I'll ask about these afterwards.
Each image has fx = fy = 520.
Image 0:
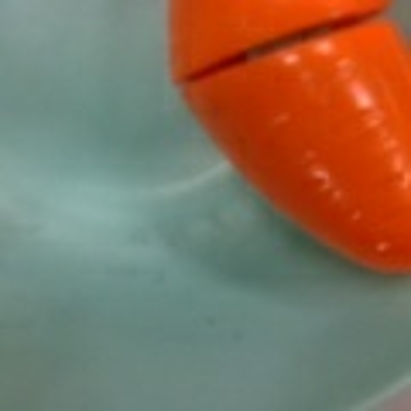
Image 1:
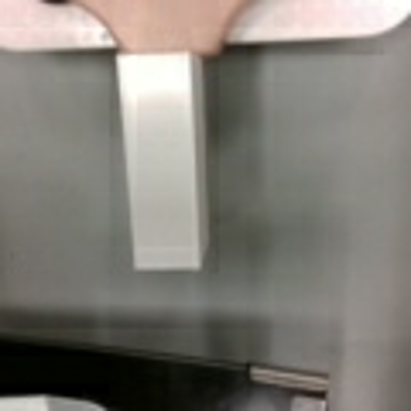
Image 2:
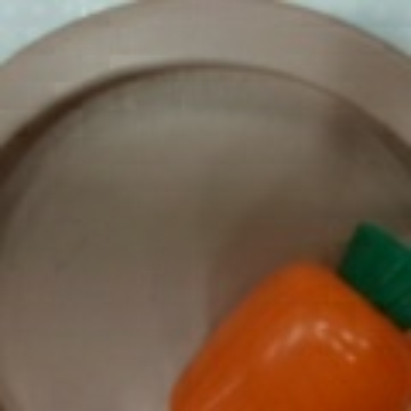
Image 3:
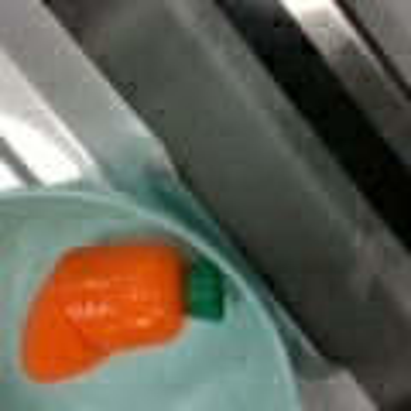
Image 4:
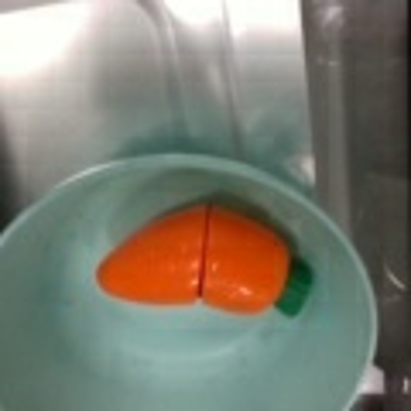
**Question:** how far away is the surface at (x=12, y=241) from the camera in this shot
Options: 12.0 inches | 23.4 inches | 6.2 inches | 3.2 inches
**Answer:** 6.2 inches

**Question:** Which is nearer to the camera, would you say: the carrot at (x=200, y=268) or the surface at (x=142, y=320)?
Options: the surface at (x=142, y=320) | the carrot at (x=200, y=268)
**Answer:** the carrot at (x=200, y=268)

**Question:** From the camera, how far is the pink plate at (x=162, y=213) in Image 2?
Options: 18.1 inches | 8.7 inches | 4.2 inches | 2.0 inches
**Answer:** 4.2 inches

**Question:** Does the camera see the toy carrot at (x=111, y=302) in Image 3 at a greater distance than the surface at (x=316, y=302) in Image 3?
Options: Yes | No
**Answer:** No

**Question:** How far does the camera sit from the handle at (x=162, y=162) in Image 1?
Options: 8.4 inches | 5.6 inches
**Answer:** 5.6 inches

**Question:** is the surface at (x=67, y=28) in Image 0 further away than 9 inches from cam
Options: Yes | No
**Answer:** No

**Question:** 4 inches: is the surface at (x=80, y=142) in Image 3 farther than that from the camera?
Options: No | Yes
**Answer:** Yes

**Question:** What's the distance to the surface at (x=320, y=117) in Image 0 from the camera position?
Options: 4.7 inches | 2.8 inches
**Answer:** 2.8 inches

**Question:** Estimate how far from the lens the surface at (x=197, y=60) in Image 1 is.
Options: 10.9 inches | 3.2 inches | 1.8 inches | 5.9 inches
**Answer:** 5.9 inches

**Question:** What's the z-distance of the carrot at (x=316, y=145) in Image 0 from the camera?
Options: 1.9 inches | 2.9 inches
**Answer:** 2.9 inches

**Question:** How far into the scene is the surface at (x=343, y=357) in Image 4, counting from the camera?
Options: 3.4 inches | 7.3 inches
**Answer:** 7.3 inches

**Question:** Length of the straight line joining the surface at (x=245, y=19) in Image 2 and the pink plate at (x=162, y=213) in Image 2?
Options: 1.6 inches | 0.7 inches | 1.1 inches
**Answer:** 1.6 inches

